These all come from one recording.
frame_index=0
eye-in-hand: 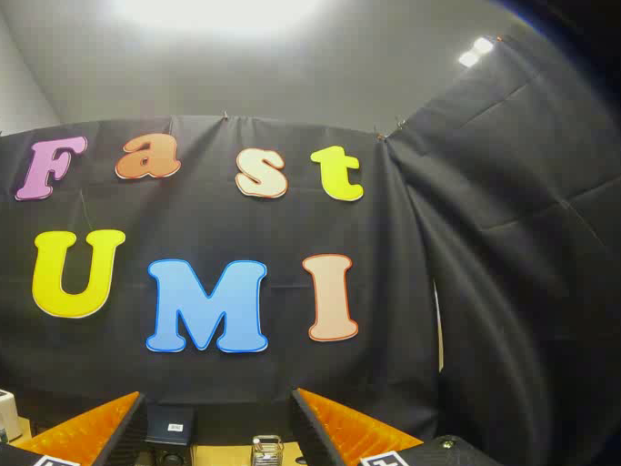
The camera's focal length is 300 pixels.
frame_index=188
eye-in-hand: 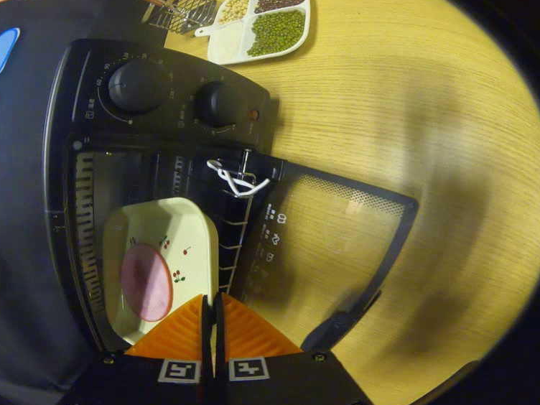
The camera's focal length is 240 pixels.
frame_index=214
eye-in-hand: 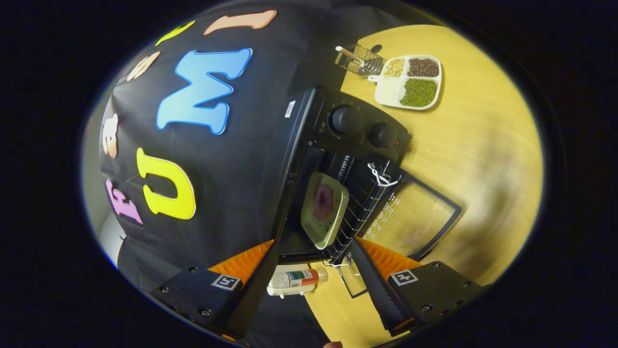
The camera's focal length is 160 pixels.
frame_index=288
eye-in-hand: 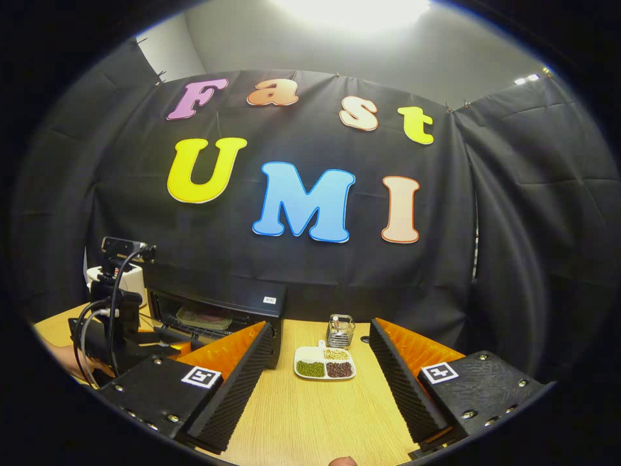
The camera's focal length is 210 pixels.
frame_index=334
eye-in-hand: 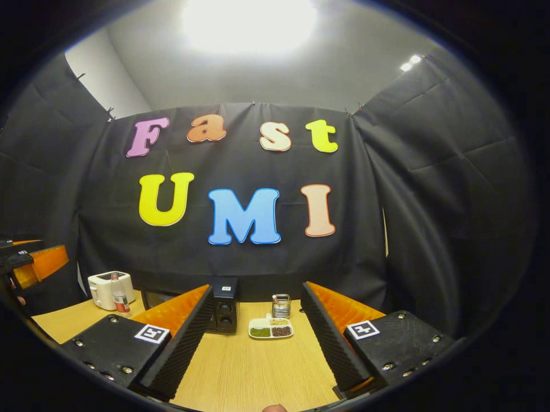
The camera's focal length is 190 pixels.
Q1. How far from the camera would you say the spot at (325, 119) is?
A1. It's 1.096 m away.

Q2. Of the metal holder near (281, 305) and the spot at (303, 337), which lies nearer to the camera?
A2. The spot at (303, 337) is nearer the lens.

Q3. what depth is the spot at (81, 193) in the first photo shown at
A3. Its depth is about 0.739 m.

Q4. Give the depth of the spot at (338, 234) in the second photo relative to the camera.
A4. Depth: 0.171 m.

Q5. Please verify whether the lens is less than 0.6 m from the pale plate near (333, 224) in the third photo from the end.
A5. yes

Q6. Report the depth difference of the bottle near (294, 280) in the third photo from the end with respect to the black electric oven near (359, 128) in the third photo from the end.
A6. Around 0.176 m deeper.

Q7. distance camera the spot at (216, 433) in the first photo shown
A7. Estimated at 0.592 m.

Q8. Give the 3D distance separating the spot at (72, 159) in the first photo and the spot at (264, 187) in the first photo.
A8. That's roughly 0.730 m.

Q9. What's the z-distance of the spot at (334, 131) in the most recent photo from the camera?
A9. 1.070 m.

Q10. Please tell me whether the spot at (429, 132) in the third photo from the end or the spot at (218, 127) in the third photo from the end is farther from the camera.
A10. It would be the spot at (218, 127) in the third photo from the end.

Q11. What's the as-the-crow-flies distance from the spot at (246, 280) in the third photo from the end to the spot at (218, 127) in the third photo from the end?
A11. Approximately 0.457 m.

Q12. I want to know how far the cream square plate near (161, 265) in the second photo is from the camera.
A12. The cream square plate near (161, 265) in the second photo sits about 0.158 m away.

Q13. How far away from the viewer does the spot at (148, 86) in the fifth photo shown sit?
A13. The spot at (148, 86) in the fifth photo shown sits about 1.558 m away.

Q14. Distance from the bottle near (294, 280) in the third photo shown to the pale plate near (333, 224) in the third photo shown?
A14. That's roughly 0.258 m.

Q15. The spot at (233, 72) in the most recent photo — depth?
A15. I'd say 1.716 m.

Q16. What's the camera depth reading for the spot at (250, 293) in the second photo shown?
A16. The camera is 0.221 m from the spot at (250, 293) in the second photo shown.

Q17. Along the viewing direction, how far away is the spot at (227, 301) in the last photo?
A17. Maybe 0.484 m.

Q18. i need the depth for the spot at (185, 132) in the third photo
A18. Roughly 0.347 m.

